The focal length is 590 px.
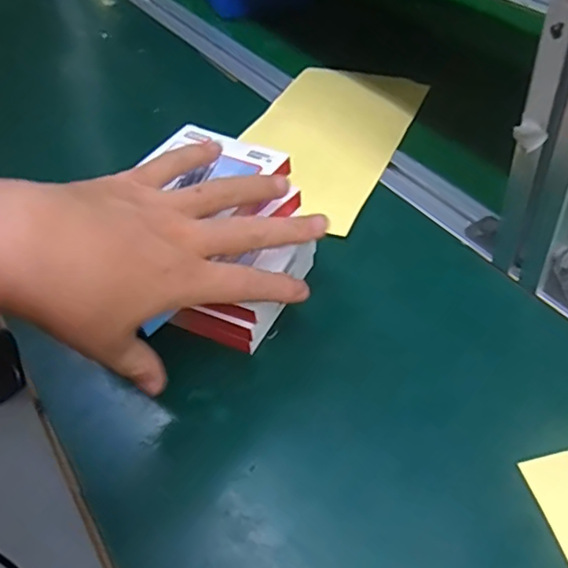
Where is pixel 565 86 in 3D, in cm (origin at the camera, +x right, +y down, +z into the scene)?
(14.1, -10.0, 28.9)

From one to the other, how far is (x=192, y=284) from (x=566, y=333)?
24.0cm

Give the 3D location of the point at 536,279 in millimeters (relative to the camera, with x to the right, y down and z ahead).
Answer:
(163, -3, 375)

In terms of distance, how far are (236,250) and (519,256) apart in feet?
0.63

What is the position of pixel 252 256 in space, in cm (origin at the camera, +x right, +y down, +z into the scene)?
(-1.9, -1.7, 36.8)

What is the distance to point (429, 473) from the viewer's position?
307 millimetres

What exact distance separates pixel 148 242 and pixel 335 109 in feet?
1.08

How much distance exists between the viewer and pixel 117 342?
11.32 inches

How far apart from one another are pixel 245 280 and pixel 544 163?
0.18m

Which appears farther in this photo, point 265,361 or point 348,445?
point 265,361

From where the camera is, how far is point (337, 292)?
1.334 feet

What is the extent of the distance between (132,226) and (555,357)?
0.26 metres

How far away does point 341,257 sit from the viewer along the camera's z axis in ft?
1.40

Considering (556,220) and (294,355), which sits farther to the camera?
(294,355)

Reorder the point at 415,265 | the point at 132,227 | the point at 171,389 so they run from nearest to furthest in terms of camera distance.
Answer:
the point at 132,227
the point at 171,389
the point at 415,265

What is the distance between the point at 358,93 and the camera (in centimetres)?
57.1

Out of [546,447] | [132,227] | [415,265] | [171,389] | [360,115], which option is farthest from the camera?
[360,115]

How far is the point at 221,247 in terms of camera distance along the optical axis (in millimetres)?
310

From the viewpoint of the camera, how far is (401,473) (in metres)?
0.31

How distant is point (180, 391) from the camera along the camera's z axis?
36.1 centimetres

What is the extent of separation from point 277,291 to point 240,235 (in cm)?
3.8

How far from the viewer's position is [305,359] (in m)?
0.37
